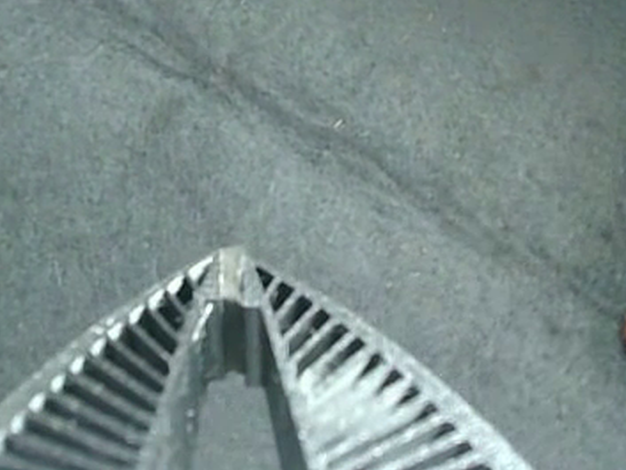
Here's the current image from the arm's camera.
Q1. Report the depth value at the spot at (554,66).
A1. roughly 9.8 inches

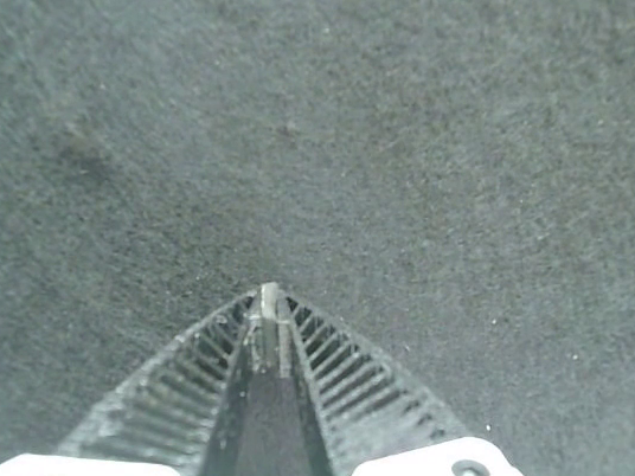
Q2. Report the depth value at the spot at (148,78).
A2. roughly 6.1 inches

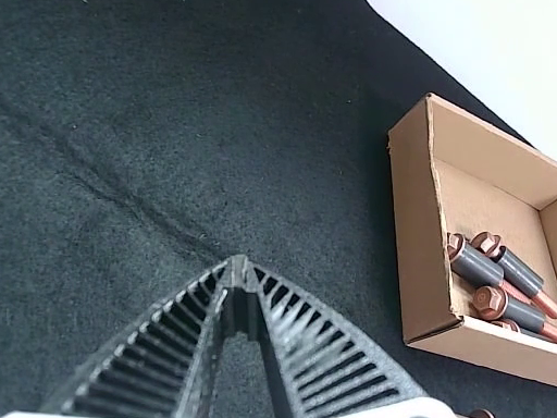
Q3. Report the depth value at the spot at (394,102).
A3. roughly 16.8 inches

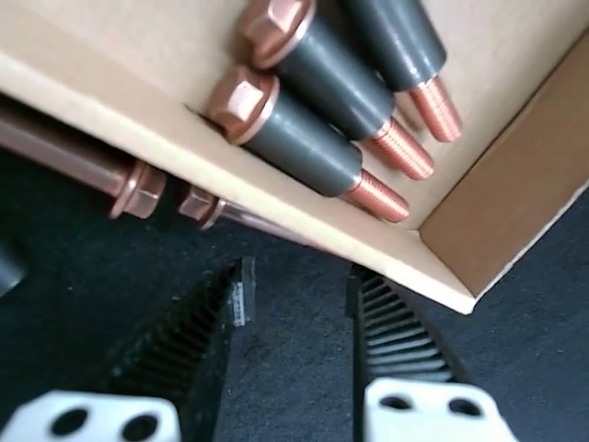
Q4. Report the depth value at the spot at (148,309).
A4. roughly 6.0 inches

